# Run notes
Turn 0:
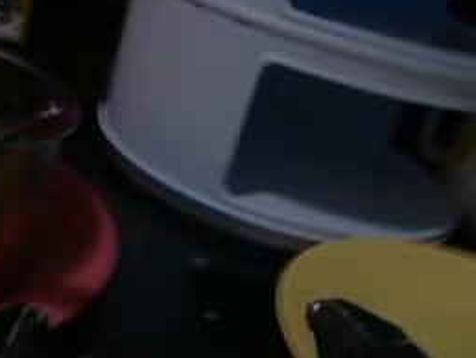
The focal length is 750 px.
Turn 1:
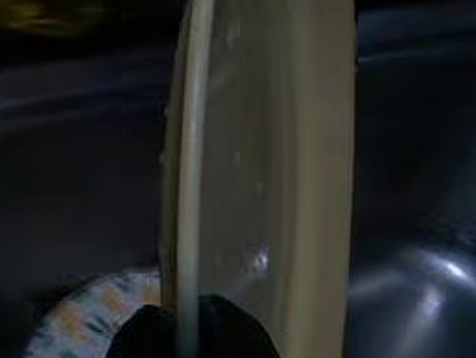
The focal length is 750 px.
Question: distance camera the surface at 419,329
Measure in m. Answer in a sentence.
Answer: The distance from the camera to the surface at 419,329 is 0.530 m.

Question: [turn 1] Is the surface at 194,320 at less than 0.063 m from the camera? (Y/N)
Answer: N

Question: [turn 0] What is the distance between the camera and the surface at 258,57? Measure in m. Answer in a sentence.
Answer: Seen from the camera, the surface at 258,57 lies at a depth of 0.369 m.

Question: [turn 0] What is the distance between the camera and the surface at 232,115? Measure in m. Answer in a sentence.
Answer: The surface at 232,115 lies at roughly 0.380 m from the camera.

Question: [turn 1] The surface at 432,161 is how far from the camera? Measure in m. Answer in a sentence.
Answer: The distance from the camera to the surface at 432,161 is 0.514 m.

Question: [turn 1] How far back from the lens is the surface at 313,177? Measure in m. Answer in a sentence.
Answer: The surface at 313,177 has a depth from the camera of 0.234 m.

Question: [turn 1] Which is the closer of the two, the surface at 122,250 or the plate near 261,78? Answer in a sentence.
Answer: Of the two, the surface at 122,250 and the plate near 261,78, the one nearest the camera is the plate near 261,78.

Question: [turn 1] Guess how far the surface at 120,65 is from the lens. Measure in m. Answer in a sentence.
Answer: The surface at 120,65 sits 0.371 m from the camera.

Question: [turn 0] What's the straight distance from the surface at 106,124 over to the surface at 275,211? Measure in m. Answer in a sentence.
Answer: As the crow flies, the surface at 106,124 to the surface at 275,211 is 0.118 m.

